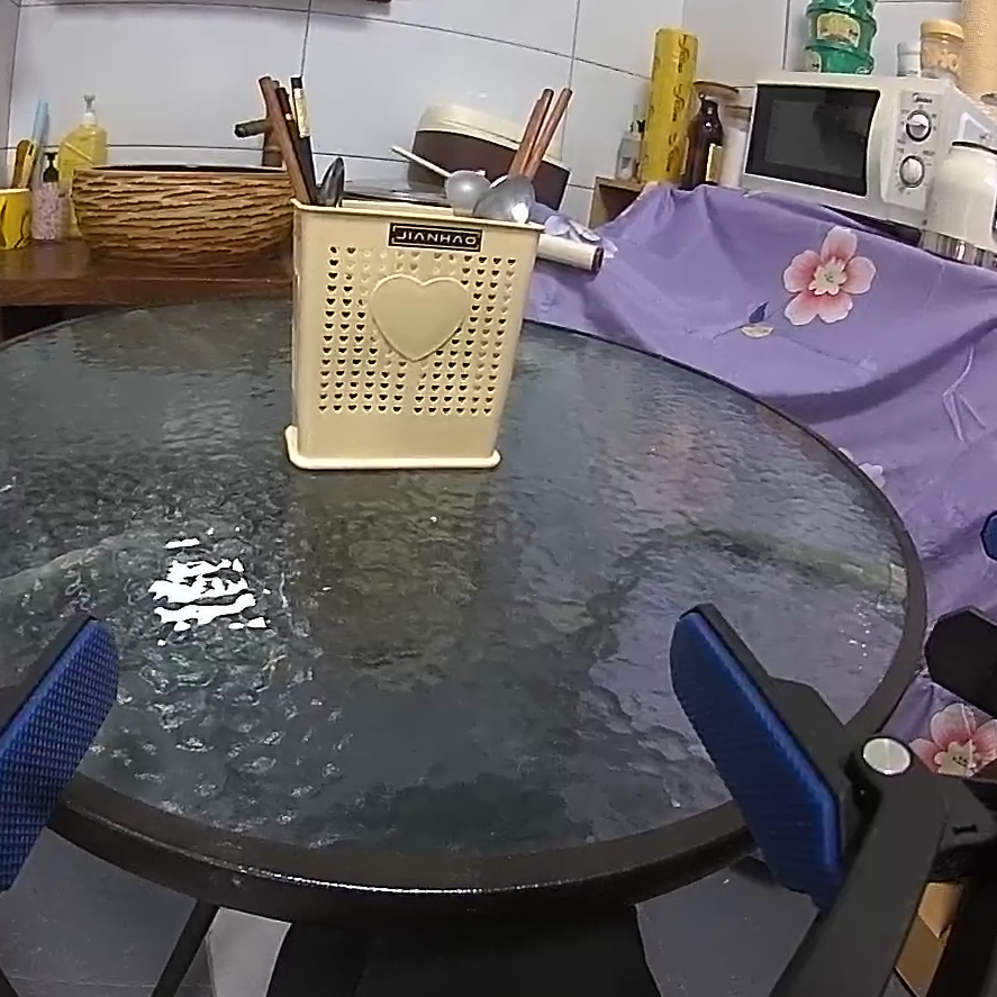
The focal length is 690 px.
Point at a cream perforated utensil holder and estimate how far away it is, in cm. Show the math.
Pixel: (399, 335)
Endpoints: (294, 334), (516, 343)
Size in pixels = sqrt((516 - 294)^2 + (343 - 334)^2) = 222 px
Actual size ≈ 13.2 cm
Distance = focal length * actual size / size in pixels = 690 * 13.2 / 222 = 41.0 cm
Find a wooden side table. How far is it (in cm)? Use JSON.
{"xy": [84, 273], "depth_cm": 89.2}
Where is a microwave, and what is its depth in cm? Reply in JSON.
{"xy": [843, 150], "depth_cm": 90.3}
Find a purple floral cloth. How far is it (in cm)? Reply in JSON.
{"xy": [905, 357], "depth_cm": 68.2}
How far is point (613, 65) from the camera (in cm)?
139.6
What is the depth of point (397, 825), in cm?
18.8
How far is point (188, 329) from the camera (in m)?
0.680
